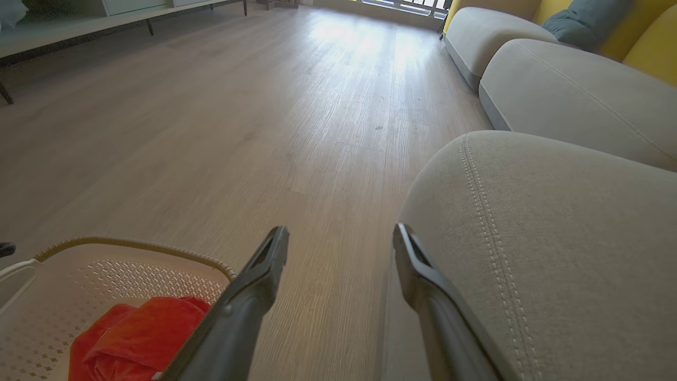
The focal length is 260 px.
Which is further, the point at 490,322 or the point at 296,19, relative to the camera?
the point at 296,19

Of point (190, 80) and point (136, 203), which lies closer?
point (136, 203)

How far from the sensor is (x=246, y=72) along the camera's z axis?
1.292 meters

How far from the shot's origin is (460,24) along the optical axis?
1.909 m

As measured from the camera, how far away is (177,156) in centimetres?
75.9

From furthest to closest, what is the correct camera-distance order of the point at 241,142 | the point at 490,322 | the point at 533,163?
the point at 241,142 > the point at 533,163 > the point at 490,322

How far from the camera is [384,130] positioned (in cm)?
104.1

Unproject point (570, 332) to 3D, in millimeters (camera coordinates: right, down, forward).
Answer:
(146, 88, 159)

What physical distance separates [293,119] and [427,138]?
533 millimetres

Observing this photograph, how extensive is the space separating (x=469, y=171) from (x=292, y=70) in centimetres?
129.4

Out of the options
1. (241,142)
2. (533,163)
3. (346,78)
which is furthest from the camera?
(346,78)

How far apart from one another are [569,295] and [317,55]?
174.6 cm

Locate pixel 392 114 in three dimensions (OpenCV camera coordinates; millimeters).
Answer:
(244, -344, 1163)

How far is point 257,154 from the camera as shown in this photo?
815 mm

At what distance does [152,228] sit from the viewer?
1.869ft

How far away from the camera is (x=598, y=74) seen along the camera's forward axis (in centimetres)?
76.3

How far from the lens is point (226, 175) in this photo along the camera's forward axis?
722 millimetres

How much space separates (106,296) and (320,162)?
0.583m

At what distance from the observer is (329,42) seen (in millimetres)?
1898

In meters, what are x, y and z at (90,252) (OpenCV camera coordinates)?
(-0.343, 0.084, 0.355)

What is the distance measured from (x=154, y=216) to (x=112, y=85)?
819 millimetres

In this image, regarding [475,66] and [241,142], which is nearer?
[241,142]

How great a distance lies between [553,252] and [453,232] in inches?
3.47
